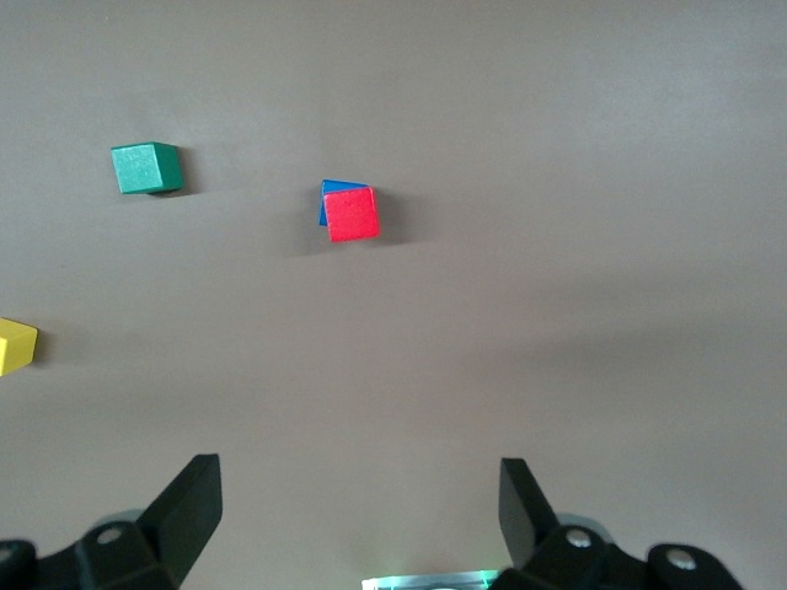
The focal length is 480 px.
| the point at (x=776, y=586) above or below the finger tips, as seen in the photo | Below |
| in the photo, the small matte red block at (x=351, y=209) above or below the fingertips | Above |
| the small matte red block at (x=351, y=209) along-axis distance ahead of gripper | 31.9 centimetres |
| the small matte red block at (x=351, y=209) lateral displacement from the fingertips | Left by 3.1 centimetres |
